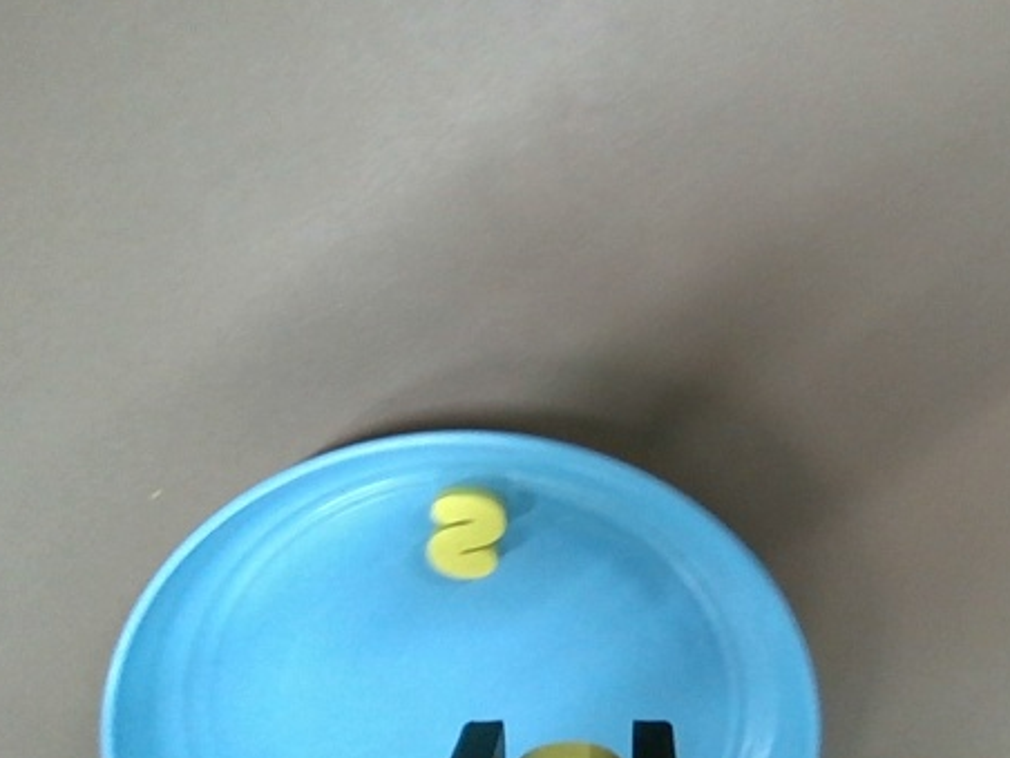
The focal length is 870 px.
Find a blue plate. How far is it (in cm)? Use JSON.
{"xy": [302, 669], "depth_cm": 25.0}
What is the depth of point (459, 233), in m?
0.221
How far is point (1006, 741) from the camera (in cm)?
28.1
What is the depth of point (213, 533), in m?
0.217
